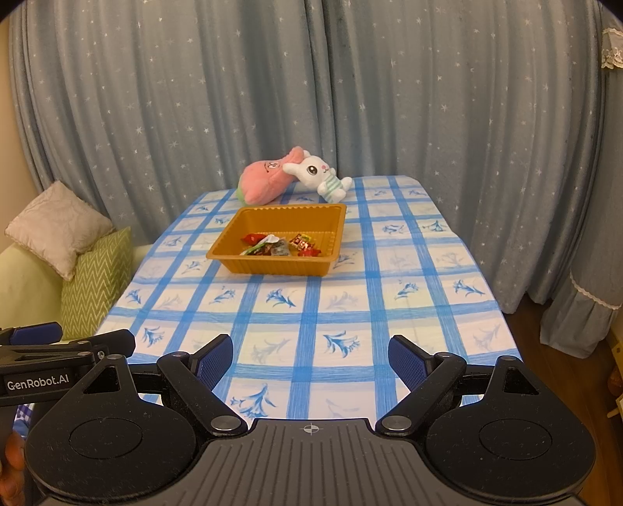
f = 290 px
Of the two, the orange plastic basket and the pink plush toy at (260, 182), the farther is the pink plush toy.
